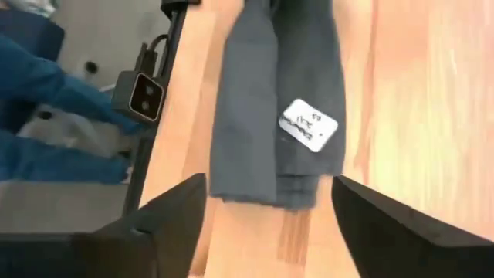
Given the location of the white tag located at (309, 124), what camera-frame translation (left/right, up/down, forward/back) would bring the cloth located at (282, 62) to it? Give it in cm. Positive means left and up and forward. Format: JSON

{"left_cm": -2.4, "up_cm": -6.8, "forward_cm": -2.4}

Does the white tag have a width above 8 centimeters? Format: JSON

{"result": false}

